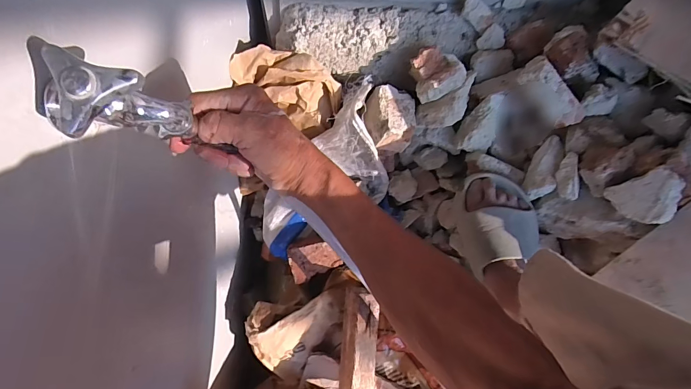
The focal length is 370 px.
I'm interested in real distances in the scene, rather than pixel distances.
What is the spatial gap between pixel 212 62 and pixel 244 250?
1.312 ft

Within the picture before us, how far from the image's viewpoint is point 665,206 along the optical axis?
0.458 meters

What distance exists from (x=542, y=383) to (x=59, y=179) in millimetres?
343

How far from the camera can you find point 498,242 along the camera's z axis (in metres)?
0.543

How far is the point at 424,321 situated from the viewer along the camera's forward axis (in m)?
0.279

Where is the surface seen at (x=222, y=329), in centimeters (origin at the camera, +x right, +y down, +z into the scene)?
(-21.7, 23.8, 65.4)

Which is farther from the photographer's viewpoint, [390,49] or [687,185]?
[390,49]

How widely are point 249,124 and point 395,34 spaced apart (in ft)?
1.393

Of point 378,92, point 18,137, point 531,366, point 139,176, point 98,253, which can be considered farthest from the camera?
point 378,92

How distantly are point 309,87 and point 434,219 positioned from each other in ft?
1.040

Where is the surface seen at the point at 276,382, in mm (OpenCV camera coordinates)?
(-140, 383, 753)

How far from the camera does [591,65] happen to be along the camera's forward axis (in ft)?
1.812

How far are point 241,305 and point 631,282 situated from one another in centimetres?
65.4

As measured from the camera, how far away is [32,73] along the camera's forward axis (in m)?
0.219

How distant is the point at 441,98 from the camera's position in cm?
59.3

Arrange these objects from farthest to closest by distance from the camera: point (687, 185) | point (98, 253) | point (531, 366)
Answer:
1. point (687, 185)
2. point (98, 253)
3. point (531, 366)

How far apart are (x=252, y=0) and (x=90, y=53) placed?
0.457 m

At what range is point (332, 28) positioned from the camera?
1.967 ft

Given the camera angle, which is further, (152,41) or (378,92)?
(378,92)

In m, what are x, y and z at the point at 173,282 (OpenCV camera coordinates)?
(-0.205, 0.105, 0.440)

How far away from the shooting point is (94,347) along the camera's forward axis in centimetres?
30.5

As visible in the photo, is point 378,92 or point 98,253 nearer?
point 98,253

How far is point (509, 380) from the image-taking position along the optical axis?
249 millimetres
